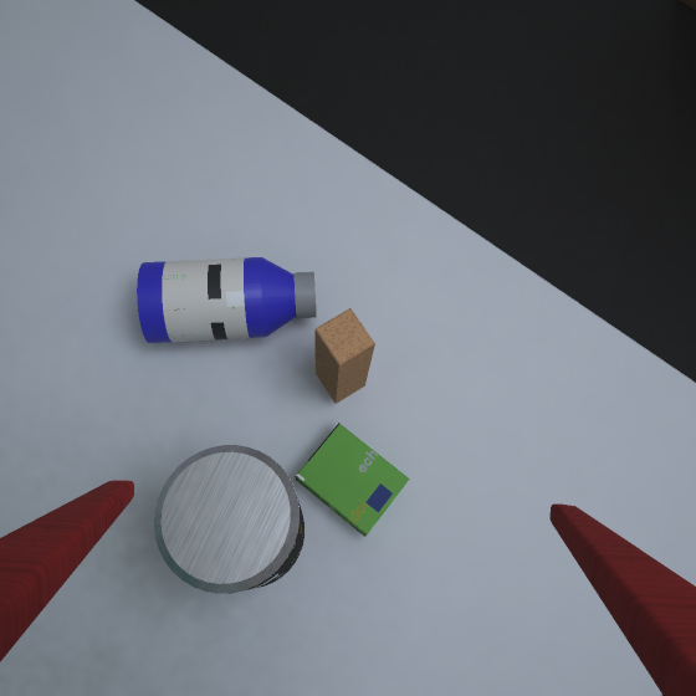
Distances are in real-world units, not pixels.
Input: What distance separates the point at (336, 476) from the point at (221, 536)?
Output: ~12.2 cm
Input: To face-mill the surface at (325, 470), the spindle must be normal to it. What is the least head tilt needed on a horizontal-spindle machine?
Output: ~90°
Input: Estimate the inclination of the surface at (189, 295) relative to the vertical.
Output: ~75°
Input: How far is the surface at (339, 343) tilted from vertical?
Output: ~90°
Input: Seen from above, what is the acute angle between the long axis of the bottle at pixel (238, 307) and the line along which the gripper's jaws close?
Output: ~7°
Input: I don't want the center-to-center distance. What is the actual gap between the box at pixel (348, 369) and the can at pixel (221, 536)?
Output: ~6.3 cm
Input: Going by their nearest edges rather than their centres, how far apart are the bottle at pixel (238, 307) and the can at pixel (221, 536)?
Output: ~8.7 cm
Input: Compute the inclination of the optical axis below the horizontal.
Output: ~72°
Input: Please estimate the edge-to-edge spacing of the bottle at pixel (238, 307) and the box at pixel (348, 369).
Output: ~2.6 cm
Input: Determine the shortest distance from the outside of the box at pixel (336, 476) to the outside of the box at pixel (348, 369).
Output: ~1.6 cm
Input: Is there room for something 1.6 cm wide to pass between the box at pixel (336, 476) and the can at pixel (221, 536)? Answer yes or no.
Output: no
